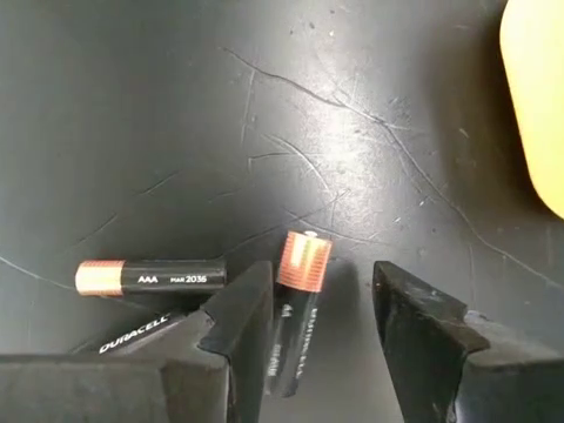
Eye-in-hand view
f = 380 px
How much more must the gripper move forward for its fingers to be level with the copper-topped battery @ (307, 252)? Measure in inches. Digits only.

0.3

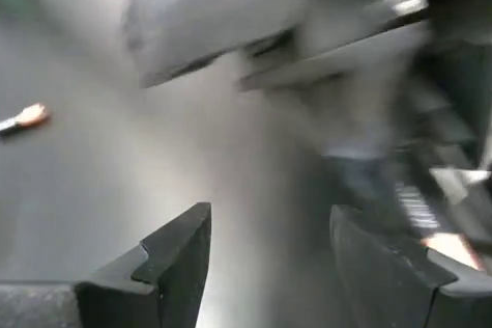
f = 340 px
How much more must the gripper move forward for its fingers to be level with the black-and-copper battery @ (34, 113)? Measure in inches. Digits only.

5.9

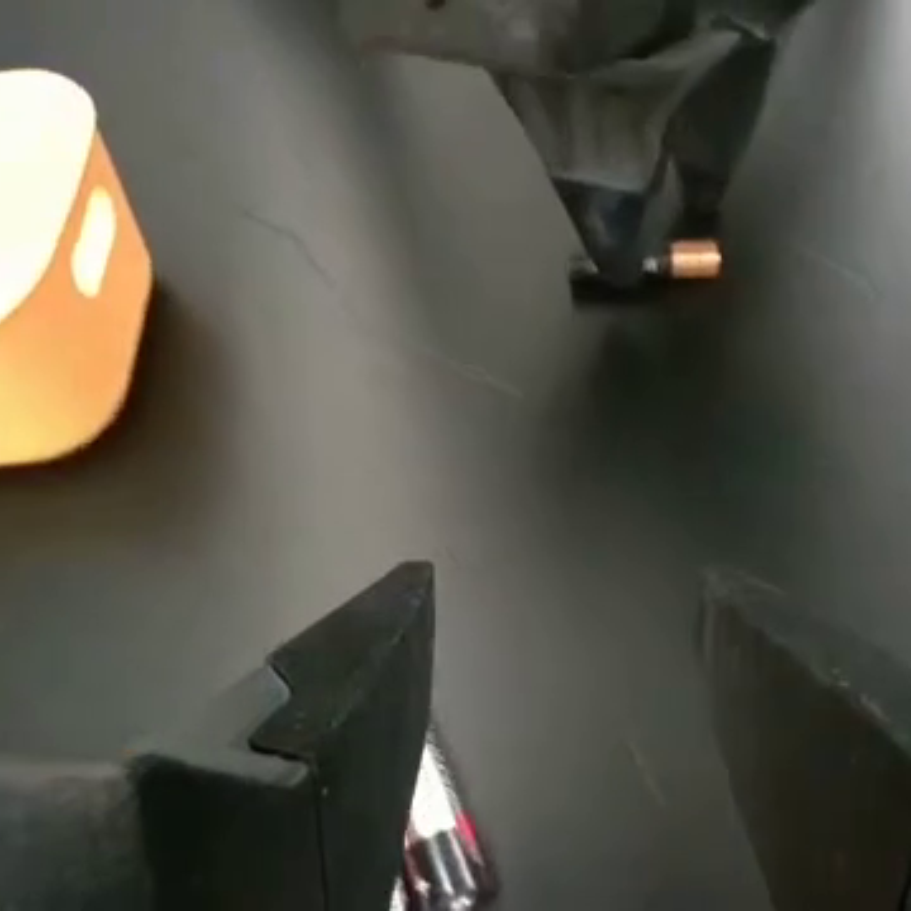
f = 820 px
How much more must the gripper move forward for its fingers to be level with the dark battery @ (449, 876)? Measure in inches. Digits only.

1.6

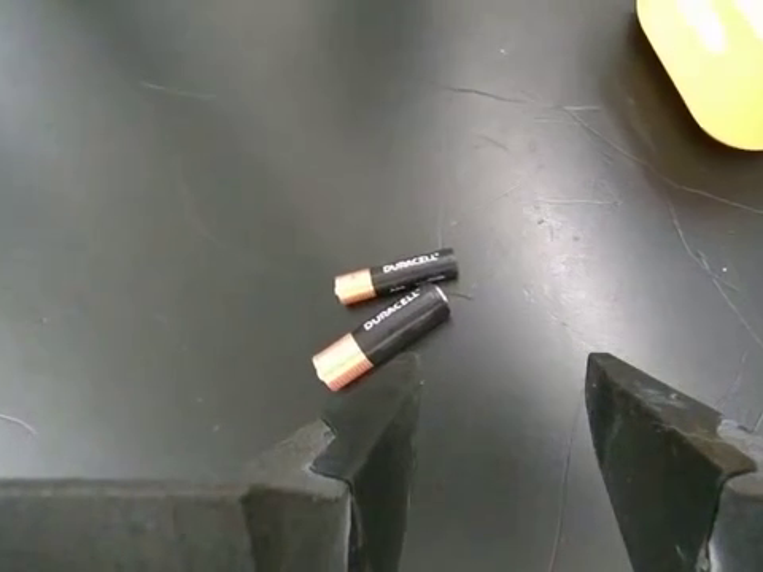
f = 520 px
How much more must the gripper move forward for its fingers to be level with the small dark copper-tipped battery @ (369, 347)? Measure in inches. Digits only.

2.3

